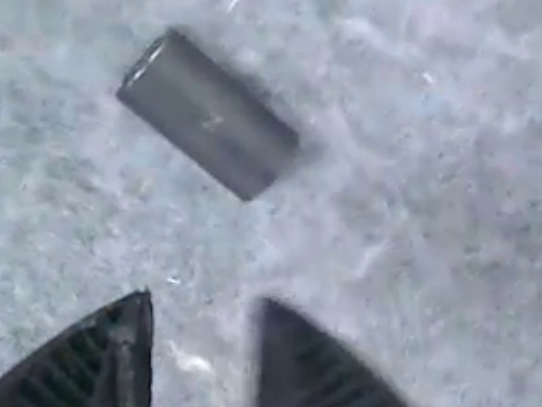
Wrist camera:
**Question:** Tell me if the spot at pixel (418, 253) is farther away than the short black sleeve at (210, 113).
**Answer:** yes

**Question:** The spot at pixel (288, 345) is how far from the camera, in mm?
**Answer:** around 119 mm

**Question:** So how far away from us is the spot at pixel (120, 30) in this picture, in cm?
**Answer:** around 16.5 cm

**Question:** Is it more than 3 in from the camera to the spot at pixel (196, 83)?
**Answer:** yes

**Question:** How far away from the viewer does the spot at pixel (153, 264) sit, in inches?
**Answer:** around 7.6 in

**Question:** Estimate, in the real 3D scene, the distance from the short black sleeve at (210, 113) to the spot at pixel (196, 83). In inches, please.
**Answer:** around 0.3 in

